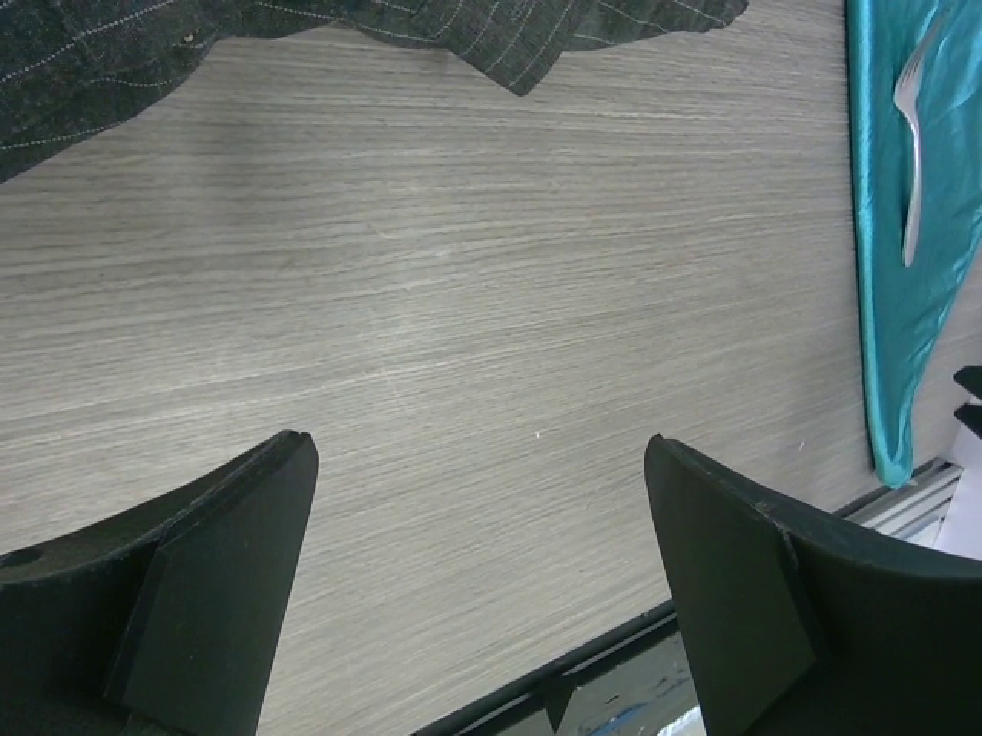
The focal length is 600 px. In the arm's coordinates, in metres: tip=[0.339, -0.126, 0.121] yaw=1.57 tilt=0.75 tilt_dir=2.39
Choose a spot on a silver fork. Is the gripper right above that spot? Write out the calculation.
Silver fork: pixel (909, 83)
Going straight down, the gripper lands at: (332, 336)
Error right in the image ~ 0.387 m
Error up in the image ~ 0.111 m
Image right, in the arm's axes = (cos(yaw), sin(yaw)) = (cos(1.57), sin(1.57)) = (0.001, 1.000)
Image up, in the arm's axes = (-sin(yaw), cos(yaw)) = (-1.000, 0.001)
Move = error right * image right + error up * image up = 0.387 * (0.001, 1.000) + 0.111 * (-1.000, 0.001) = (-0.111, 0.387) m
Goal = tip + move = (0.339, -0.126) + (-0.111, 0.387) = (0.228, 0.261) m
Length of the move = sqrt((-0.111)**2 + 0.387**2) = 0.403 m
Lined up (within 0.02 m)? 0.403 >= 0.02, so no
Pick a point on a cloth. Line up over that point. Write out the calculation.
Cloth: pixel (83, 62)
Going straight down, the gripper lands at: (332, 336)
Error right in the image ~ -0.066 m
Error up in the image ~ 0.086 m
Image right, in the arm's axes = (cos(yaw), sin(yaw)) = (cos(1.57), sin(1.57)) = (0.001, 1.000)
Image up, in the arm's axes = (-sin(yaw), cos(yaw)) = (-1.000, 0.001)
Move = error right * image right + error up * image up = -0.066 * (0.001, 1.000) + 0.086 * (-1.000, 0.001) = (-0.086, -0.066) m
Goal = tip + move = (0.339, -0.126) + (-0.086, -0.066) = (0.253, -0.192) m
Length of the move = sqrt((-0.086)**2 + (-0.066)**2) = 0.108 m
Lined up before moving (within 0.02 m)? 0.108 >= 0.02, so no
